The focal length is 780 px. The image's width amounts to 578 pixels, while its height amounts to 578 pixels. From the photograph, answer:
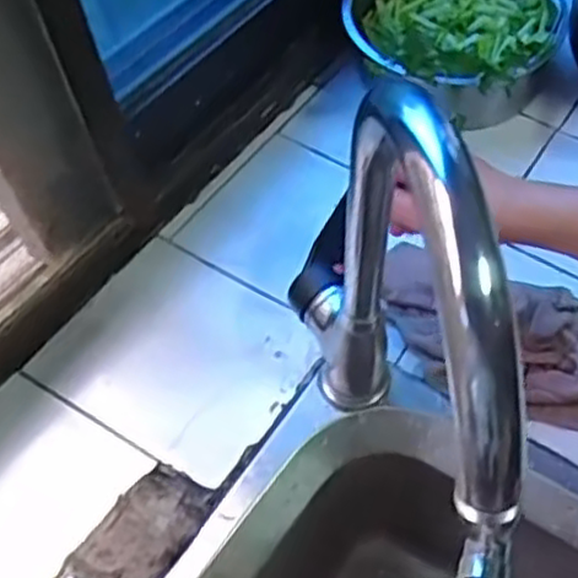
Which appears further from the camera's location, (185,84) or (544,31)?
(544,31)

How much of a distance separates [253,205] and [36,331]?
0.198 m

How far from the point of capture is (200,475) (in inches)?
22.51

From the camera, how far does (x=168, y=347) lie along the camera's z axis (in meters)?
0.629

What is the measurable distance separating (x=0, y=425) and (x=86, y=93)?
24.7 cm

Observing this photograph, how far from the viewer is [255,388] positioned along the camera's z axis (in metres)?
0.601

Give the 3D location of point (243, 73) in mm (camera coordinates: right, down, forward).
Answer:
(-37, -185, 680)

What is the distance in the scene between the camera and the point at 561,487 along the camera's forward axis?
530 mm

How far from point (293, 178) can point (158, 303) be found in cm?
15.9

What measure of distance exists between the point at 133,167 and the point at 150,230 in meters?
0.074

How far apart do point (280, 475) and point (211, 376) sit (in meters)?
0.098

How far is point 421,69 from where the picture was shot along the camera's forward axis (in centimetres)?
63.5

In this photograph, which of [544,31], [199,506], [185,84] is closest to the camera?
[199,506]

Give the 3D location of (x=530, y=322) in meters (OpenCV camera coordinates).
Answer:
(0.181, 0.025, 0.568)

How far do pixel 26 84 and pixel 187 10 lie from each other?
227mm

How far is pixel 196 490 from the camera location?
0.564 m

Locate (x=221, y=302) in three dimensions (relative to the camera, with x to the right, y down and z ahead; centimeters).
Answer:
(-5.1, 1.0, 64.7)

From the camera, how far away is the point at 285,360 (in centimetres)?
61.1

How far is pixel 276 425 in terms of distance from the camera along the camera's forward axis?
0.583 m

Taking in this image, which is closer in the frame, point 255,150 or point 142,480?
point 142,480

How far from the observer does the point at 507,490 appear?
25.8cm

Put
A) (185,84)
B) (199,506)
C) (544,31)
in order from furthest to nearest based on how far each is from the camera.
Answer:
1. (544,31)
2. (185,84)
3. (199,506)
